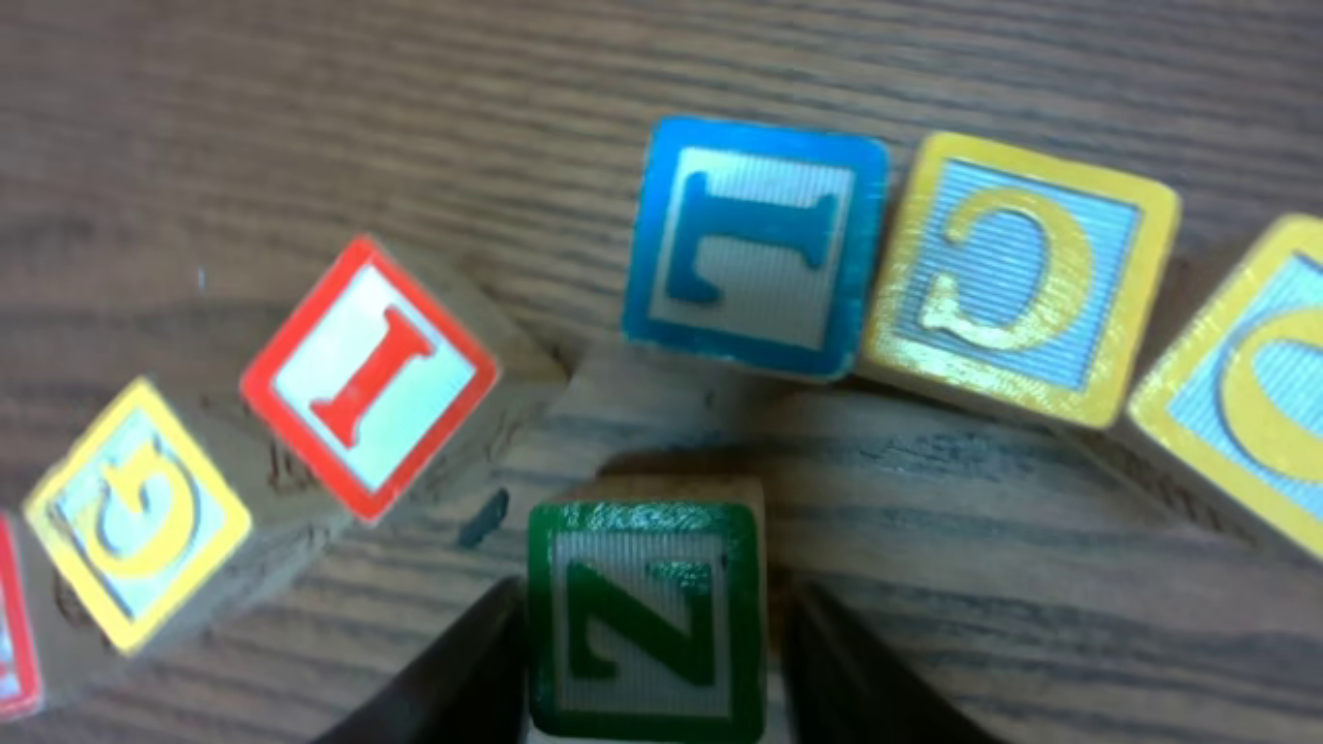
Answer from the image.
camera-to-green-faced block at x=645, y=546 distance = 8.3 centimetres.
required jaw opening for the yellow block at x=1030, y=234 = 2.8 centimetres.
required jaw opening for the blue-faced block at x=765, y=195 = 2.9 centimetres.
